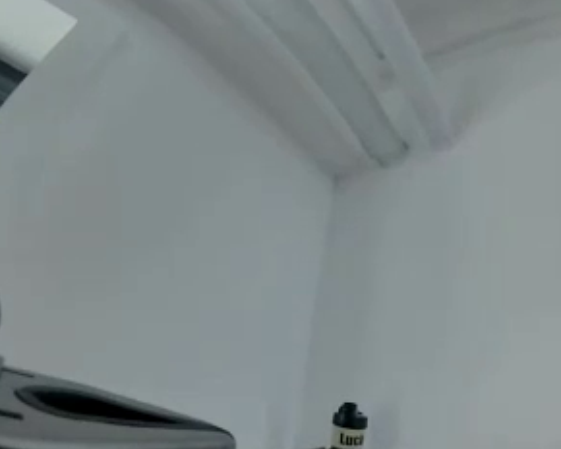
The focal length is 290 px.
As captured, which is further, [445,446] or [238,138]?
[238,138]

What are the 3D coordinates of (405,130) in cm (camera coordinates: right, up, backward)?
(48.7, 39.7, -112.8)

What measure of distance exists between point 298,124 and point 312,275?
0.577 metres

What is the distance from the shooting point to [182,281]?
0.752 metres

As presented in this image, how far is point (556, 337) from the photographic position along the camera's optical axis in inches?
17.38

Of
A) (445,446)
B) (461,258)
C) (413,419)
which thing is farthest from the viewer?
(461,258)

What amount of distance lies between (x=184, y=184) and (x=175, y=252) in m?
0.202

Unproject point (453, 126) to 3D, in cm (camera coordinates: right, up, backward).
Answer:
(61.7, 39.0, -97.8)

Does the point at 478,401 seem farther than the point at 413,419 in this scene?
No

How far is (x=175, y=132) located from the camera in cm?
87.6

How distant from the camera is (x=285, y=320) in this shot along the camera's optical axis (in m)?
0.933

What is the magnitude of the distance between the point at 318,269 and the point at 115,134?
2.559 ft

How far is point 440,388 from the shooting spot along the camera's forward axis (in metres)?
0.566

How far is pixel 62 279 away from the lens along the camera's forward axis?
573 mm

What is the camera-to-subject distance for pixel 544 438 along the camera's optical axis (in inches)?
13.51

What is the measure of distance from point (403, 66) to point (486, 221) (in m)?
0.525

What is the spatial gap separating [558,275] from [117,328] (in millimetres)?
1055

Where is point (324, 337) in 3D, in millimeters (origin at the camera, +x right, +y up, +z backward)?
(139, -369, -895)

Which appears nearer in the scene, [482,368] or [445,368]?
[482,368]

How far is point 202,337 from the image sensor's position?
0.732 metres

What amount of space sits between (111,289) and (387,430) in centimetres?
77.8

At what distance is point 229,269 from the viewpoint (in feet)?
2.817

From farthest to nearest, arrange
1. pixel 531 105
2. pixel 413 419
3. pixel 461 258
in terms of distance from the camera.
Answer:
pixel 531 105 > pixel 461 258 > pixel 413 419
